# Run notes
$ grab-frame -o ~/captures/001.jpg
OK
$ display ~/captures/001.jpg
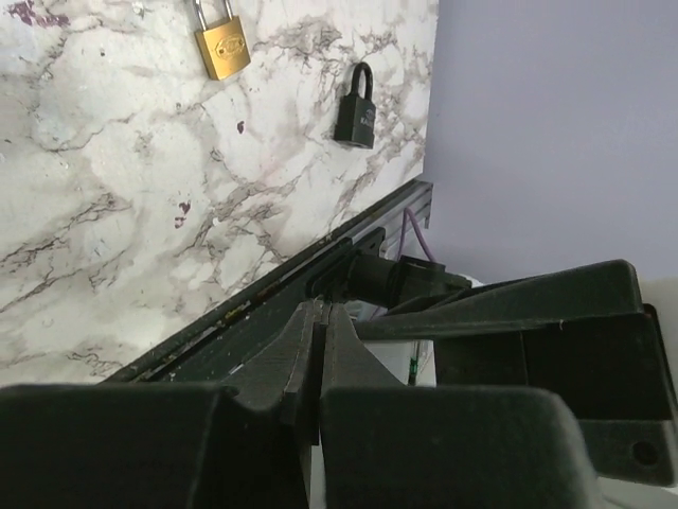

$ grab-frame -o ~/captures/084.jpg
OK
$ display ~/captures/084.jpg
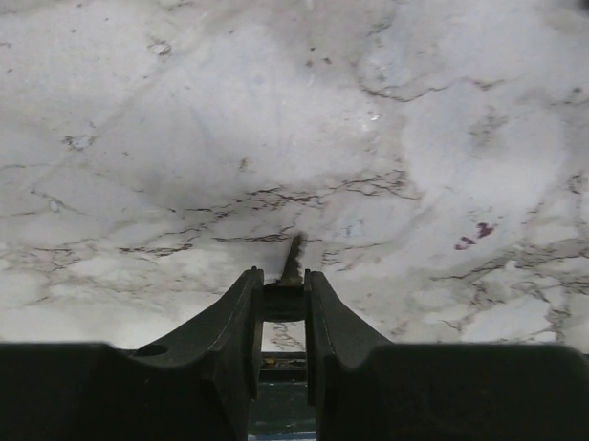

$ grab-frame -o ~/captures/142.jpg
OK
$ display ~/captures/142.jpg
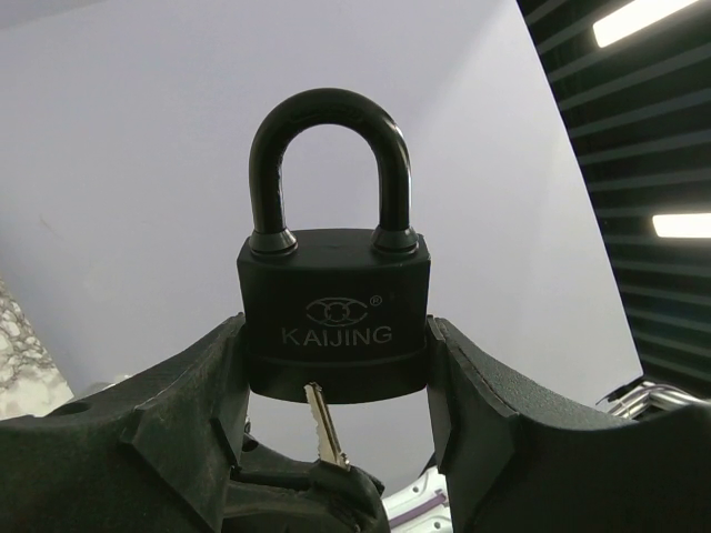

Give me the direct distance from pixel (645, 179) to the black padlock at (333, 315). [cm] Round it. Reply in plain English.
The vector from pixel (645, 179) to the black padlock at (333, 315) has a length of 230 cm.
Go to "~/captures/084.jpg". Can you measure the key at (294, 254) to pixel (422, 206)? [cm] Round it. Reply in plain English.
Measured in 3D, the distance from the key at (294, 254) to pixel (422, 206) is 6 cm.
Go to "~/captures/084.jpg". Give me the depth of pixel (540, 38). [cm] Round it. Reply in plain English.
The range from the camera to pixel (540, 38) is 13 cm.
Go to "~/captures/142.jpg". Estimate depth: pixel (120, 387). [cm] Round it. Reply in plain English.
The distance from the camera to pixel (120, 387) is 9 cm.
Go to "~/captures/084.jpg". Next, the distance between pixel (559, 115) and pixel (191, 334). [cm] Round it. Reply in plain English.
Pixel (559, 115) and pixel (191, 334) sit about 16 cm from each other.
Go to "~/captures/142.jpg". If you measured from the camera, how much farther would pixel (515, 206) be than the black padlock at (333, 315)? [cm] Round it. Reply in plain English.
Depth-wise, pixel (515, 206) exceeds the black padlock at (333, 315) by 68 cm.
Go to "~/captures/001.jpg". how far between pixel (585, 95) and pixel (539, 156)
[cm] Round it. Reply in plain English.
A straight line from pixel (585, 95) to pixel (539, 156) would be 10 cm long.
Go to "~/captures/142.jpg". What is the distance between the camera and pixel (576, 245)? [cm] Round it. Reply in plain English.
Measured from the camera, pixel (576, 245) is 83 cm away.
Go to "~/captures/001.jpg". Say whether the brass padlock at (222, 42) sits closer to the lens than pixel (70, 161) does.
No.
